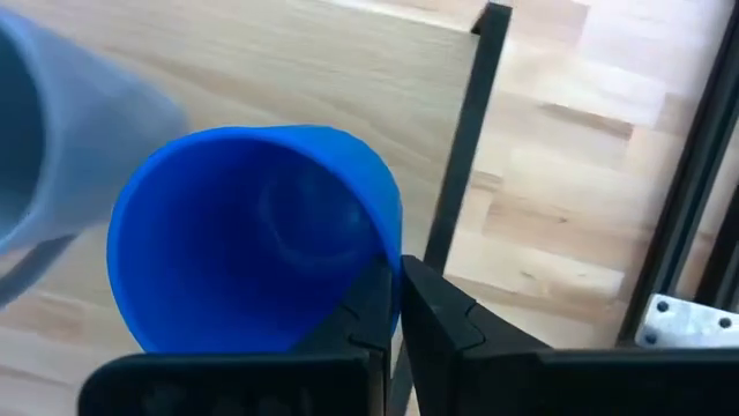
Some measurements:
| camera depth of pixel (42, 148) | 16.5 cm |
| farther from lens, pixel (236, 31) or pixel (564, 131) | pixel (564, 131) |
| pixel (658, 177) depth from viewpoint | 33.7 cm |
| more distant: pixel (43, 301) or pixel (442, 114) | pixel (43, 301) |
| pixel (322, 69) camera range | 20.1 cm |
